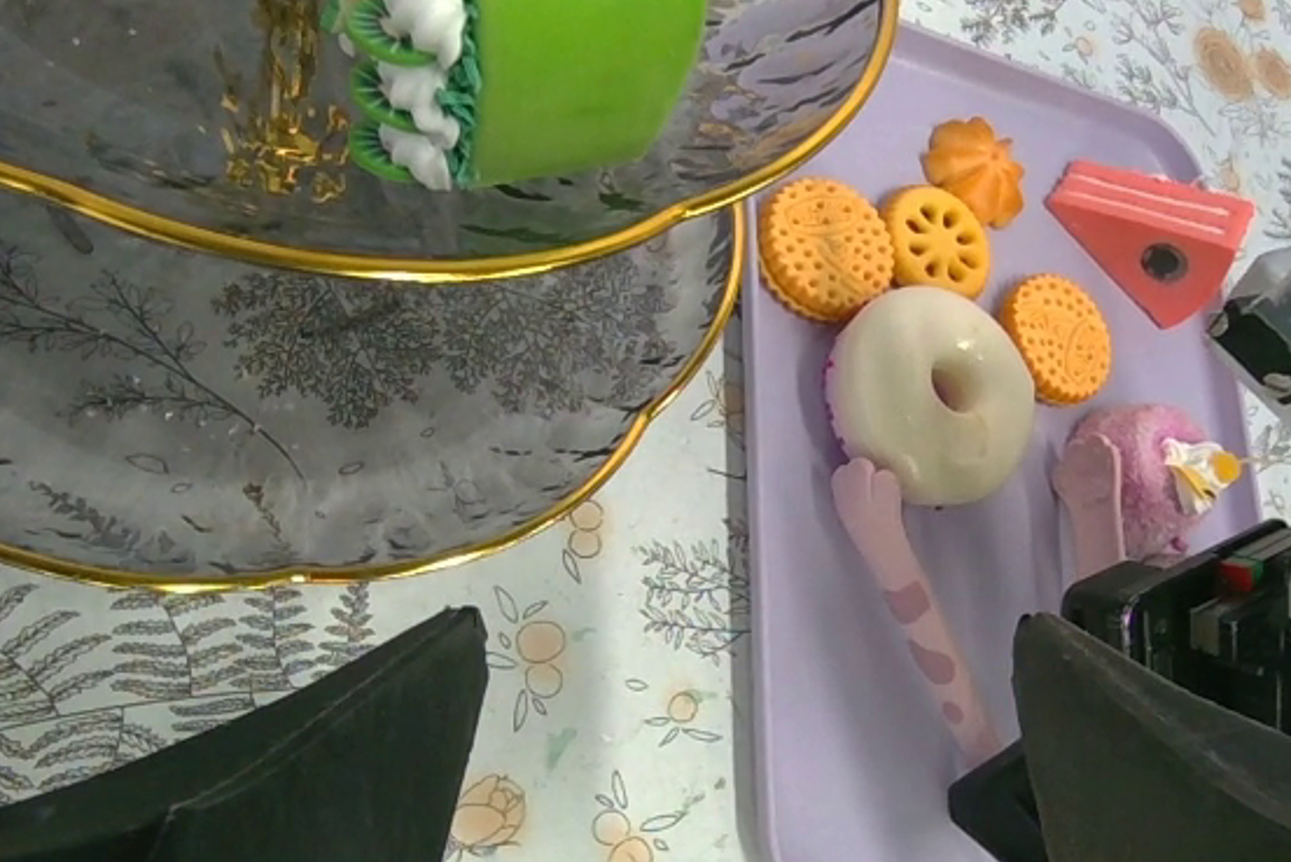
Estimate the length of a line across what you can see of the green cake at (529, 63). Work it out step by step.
Physical size ~ 4.4 cm
Opposite edges: (358, 63), (692, 63)
Apparent size = 692 - 358 = 334 px
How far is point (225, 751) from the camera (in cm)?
9.2
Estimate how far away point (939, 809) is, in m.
0.302
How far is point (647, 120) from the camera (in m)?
0.146
